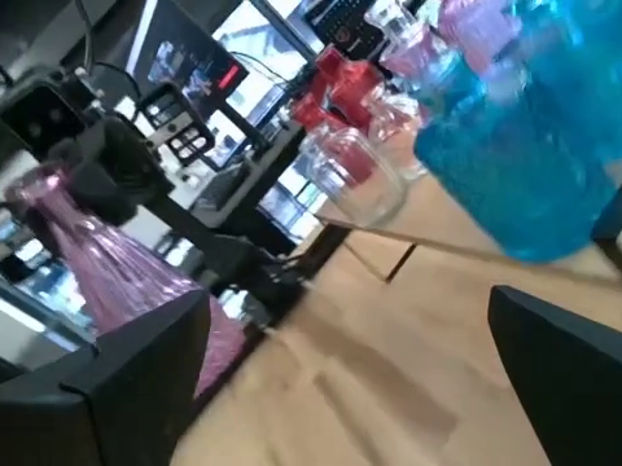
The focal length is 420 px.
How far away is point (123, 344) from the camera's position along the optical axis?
0.237 ft

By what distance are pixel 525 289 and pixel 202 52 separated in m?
1.052

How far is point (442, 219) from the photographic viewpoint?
311 mm

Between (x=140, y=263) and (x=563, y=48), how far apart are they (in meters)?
0.235

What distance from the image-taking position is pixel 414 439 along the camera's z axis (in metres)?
0.381

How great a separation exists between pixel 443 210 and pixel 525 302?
9.13 inches

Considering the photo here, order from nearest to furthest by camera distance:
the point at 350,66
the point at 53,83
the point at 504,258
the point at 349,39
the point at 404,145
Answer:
the point at 504,258, the point at 53,83, the point at 404,145, the point at 350,66, the point at 349,39

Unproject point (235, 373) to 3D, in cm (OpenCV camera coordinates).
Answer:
(-13.8, 25.6, 76.4)

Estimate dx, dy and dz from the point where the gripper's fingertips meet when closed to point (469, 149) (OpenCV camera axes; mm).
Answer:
(60, -56, 77)

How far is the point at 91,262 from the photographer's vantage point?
8.78 inches

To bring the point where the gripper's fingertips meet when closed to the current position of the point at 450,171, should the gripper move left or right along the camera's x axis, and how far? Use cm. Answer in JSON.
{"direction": "right", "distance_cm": 5.5}

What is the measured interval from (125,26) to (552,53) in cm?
377.3

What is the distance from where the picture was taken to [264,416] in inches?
23.37

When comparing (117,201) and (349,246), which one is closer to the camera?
(117,201)

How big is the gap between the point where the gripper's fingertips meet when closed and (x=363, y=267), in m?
0.565

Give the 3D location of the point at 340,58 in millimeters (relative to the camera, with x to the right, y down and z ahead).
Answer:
(33, -194, 468)

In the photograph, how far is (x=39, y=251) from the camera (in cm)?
30.2

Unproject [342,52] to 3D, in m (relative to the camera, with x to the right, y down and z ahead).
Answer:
(0.173, -0.985, 2.289)

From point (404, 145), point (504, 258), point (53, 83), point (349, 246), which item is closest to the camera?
point (504, 258)

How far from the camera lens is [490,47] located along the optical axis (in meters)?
0.271

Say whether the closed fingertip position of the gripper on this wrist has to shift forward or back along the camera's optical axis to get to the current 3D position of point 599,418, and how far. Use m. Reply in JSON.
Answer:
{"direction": "back", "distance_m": 0.038}

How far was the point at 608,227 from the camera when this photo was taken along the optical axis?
15.6 cm

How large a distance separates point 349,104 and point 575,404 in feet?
1.419

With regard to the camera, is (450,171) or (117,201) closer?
(450,171)

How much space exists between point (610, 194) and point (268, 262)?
0.639 meters

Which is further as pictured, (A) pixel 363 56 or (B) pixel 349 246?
(A) pixel 363 56

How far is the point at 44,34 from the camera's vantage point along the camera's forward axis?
3108 mm
